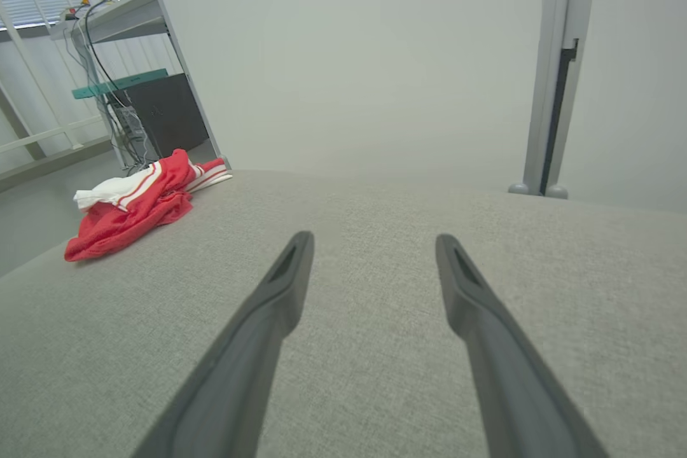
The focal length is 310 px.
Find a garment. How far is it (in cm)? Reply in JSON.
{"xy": [132, 203], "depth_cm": 38.2}
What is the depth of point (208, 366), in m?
0.060
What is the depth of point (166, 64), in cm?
268.6
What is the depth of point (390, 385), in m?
0.179
